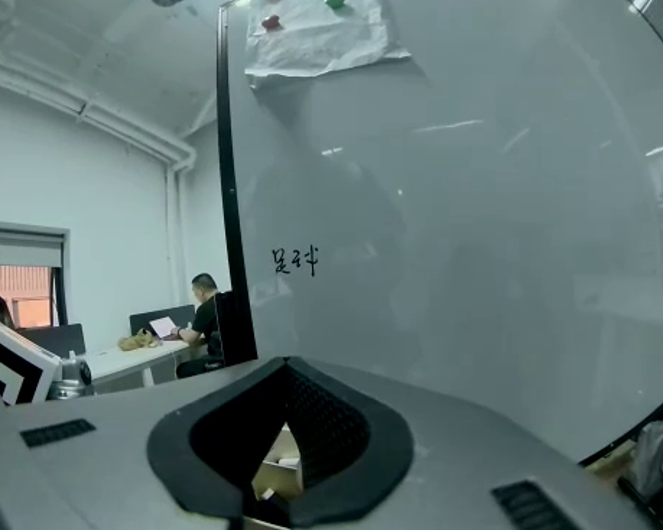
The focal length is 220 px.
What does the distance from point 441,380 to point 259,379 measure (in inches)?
7.20

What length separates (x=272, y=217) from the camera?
21.5 cm

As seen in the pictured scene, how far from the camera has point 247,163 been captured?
0.719ft

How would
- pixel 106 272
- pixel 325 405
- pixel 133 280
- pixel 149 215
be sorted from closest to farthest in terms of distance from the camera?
1. pixel 325 405
2. pixel 106 272
3. pixel 133 280
4. pixel 149 215

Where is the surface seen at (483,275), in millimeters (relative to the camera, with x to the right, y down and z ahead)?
(138, 10, 186)

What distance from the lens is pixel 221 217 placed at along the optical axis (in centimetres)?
225.2

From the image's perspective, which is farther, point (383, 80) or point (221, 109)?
point (221, 109)

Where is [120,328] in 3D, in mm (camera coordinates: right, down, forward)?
(-1901, 621, 1395)

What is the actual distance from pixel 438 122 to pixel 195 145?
3.199 m

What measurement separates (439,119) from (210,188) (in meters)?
2.727

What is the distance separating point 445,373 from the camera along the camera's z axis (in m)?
0.191

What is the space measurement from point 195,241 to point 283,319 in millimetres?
2621

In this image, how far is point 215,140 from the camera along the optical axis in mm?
2289

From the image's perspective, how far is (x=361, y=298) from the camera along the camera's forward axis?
0.203m

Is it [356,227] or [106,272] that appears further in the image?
[106,272]

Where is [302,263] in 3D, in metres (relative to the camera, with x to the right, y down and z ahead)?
(-0.028, -0.001, 0.211)

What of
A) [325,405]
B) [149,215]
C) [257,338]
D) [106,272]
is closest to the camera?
[325,405]

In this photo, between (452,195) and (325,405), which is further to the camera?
(452,195)

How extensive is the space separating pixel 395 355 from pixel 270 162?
232 millimetres

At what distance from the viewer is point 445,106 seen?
187 millimetres

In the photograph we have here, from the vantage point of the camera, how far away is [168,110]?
1.921m

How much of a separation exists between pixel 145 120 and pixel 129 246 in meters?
1.354

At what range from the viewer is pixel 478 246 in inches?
7.36
